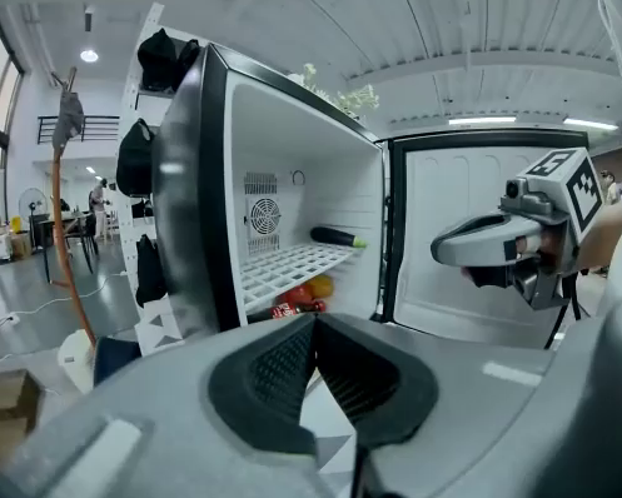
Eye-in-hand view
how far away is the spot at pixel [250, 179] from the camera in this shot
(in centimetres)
37.9
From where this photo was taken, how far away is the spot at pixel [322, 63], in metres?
1.773
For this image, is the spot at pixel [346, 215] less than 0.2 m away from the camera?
nope
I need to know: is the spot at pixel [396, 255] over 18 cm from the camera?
yep
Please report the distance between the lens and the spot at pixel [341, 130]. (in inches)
10.3
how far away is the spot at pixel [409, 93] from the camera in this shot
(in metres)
2.265
